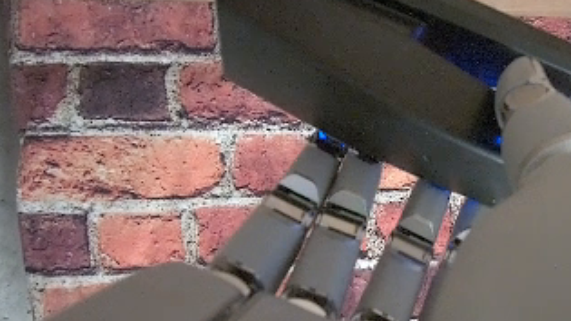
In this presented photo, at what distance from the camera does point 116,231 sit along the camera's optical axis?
479 millimetres

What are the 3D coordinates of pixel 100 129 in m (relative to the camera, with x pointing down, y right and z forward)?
(-0.023, -0.171, 0.481)

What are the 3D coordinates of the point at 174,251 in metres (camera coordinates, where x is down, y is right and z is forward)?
(0.090, -0.109, 0.467)

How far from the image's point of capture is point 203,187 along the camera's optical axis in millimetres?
463

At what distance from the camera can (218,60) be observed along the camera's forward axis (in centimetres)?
46.3

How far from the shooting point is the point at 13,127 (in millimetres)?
572

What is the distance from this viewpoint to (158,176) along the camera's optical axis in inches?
18.53

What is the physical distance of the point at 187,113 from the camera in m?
0.464

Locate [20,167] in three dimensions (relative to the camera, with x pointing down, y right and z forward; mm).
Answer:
(13, -246, 498)

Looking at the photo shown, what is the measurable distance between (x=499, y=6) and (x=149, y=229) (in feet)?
1.361

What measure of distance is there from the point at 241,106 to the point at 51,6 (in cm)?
19.4

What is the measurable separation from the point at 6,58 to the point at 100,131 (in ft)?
0.526

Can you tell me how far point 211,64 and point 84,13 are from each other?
0.125 metres

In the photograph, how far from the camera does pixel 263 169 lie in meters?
0.453

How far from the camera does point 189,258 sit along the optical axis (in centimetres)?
46.4

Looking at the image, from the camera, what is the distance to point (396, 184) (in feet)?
1.393

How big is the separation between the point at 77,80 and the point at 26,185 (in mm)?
109
